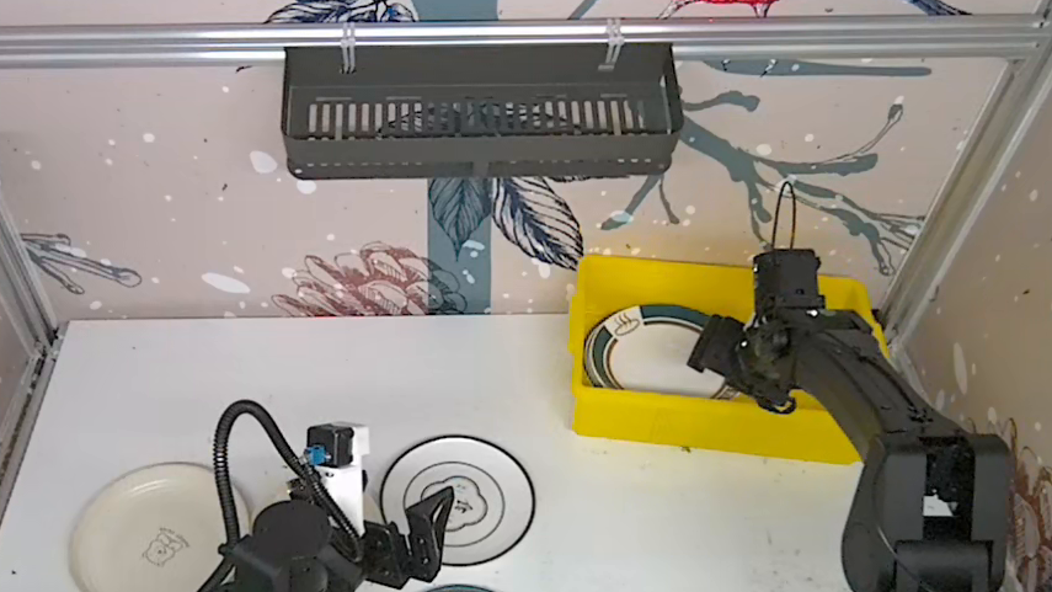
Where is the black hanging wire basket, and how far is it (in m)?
(351, 122), 0.967 m
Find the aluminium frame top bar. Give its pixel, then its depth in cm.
(276, 52), 94.2 cm
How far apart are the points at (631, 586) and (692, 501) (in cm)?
15.7
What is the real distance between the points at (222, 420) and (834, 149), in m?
0.86
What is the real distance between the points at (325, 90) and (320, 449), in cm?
46.2
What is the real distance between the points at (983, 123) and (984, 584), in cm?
66.2
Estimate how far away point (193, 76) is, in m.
1.02
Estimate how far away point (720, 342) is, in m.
1.01
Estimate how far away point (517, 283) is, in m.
1.25
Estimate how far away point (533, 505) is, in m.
1.04
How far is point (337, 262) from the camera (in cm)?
123.1
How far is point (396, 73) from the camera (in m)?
0.98
